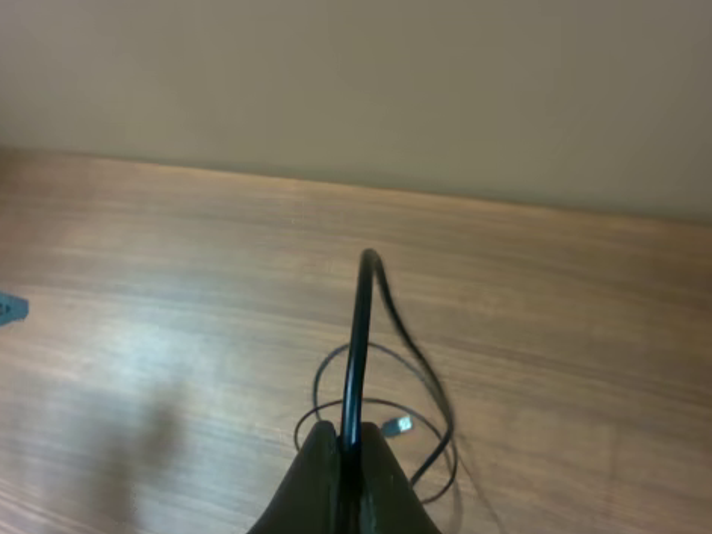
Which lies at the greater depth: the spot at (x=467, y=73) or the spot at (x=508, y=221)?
Between the spot at (x=467, y=73) and the spot at (x=508, y=221), the one lying at greater depth is the spot at (x=508, y=221).

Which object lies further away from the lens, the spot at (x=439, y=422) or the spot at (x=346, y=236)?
Given the spot at (x=439, y=422) and the spot at (x=346, y=236), the farther one from the lens is the spot at (x=346, y=236).

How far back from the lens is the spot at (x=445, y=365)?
Seen from the camera, the spot at (x=445, y=365) lies at a depth of 57.0 cm.

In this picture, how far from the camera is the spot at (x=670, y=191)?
The picture puts the spot at (x=670, y=191) at a depth of 61.6 cm.

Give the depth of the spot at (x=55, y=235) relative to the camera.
Along the camera's viewing axis, the spot at (x=55, y=235) is 76.0 cm out.

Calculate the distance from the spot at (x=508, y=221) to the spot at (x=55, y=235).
The estimated distance from the spot at (x=55, y=235) to the spot at (x=508, y=221) is 68.8 cm.

